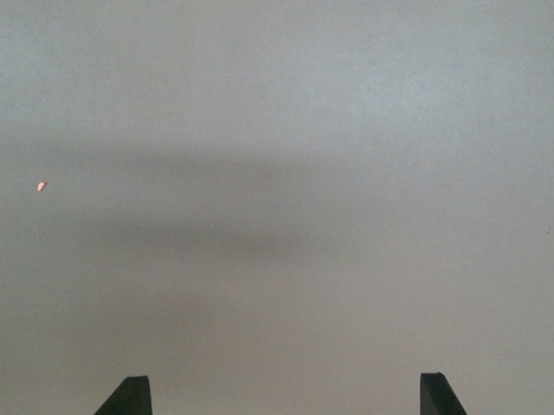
Where along the depth axis is the spot at (533, 358), counting from the camera (cm)? Tell me briefly.
Answer: I'd say 60cm.
30cm — is the spot at (515, 142) closer than that to the camera? (Y/N)
Answer: N.
I need to know if the spot at (498, 351) is closer than 140cm to the camera. (Y/N)
Answer: Y.
Now determine: the spot at (234, 21) or the spot at (46, 389), which is farther from the camera? Tell me briefly.
Answer: The spot at (46, 389) is the farther one.
Depth to the spot at (290, 179), please. Give it in cm. Tell me briefly.
Answer: About 58cm.
